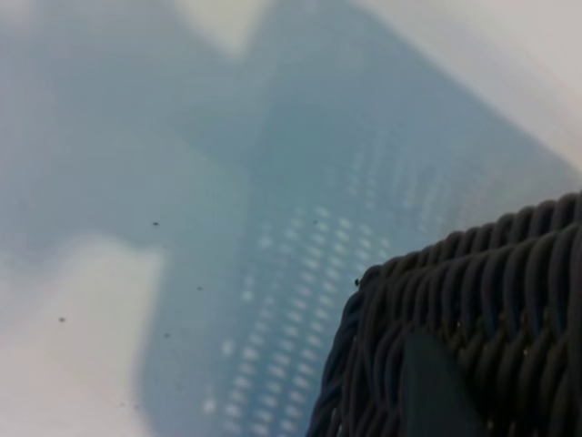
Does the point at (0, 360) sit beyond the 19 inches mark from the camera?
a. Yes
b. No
b.
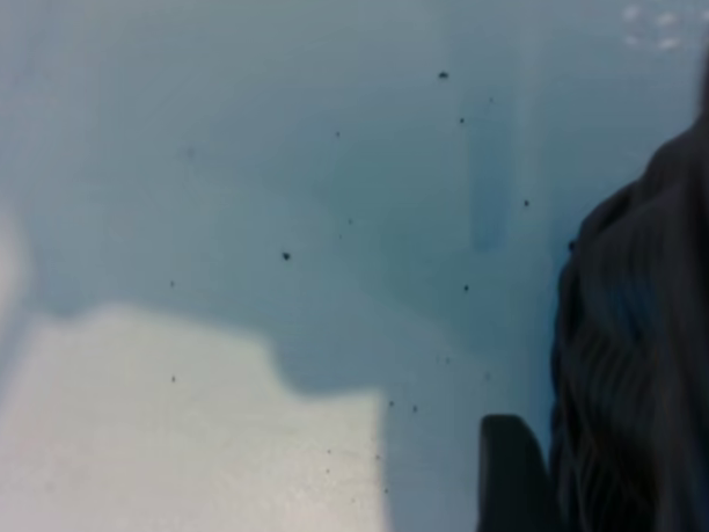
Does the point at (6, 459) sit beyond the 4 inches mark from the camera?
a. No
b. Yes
b.
